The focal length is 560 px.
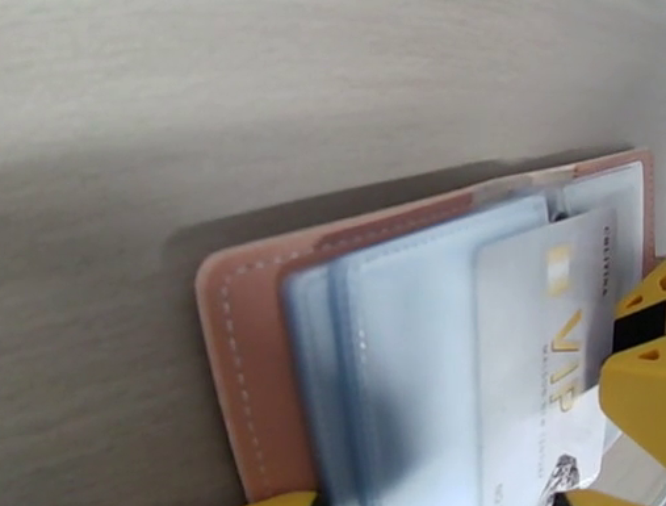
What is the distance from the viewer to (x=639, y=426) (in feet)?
0.362

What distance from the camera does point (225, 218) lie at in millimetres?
84

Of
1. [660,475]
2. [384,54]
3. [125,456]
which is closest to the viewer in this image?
[125,456]

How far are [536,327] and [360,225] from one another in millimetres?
50

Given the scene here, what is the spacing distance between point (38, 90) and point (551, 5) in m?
0.127

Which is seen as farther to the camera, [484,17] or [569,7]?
[569,7]

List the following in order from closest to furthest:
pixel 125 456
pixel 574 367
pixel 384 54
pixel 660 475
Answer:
pixel 125 456, pixel 384 54, pixel 574 367, pixel 660 475

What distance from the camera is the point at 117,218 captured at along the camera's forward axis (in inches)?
2.88

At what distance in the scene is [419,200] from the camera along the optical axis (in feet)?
0.337

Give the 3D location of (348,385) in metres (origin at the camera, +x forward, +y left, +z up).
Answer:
(0.088, -0.002, -0.021)

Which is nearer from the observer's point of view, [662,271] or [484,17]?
[484,17]

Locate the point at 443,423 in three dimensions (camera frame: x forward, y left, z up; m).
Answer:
(0.101, -0.021, -0.033)

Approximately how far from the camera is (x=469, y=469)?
0.108 m

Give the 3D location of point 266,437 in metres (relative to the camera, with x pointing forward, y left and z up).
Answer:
(0.085, 0.011, -0.029)

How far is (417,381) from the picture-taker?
0.315 ft

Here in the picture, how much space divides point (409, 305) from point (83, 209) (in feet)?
0.180

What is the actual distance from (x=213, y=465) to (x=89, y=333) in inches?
1.22

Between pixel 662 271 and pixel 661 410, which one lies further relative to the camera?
pixel 662 271

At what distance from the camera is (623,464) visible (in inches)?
7.86

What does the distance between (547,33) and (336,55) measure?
71mm

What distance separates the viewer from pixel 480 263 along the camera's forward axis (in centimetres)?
10.2

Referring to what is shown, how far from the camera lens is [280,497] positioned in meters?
0.085

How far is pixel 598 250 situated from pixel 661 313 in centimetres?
2.7
